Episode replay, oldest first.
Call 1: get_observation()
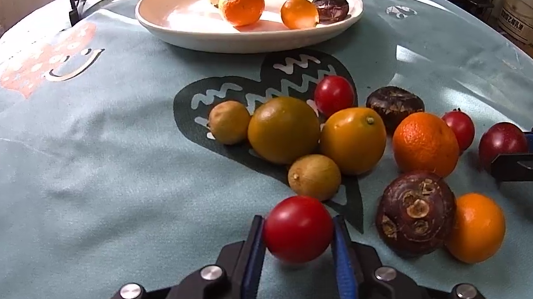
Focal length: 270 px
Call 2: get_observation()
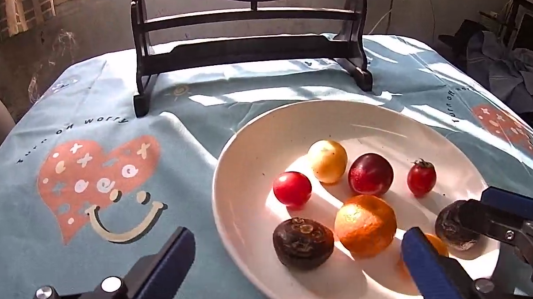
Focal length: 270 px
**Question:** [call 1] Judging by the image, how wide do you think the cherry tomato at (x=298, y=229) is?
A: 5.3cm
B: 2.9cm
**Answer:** B

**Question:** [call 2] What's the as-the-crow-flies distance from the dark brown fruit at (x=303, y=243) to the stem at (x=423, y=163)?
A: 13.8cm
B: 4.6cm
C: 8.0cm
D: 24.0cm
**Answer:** A

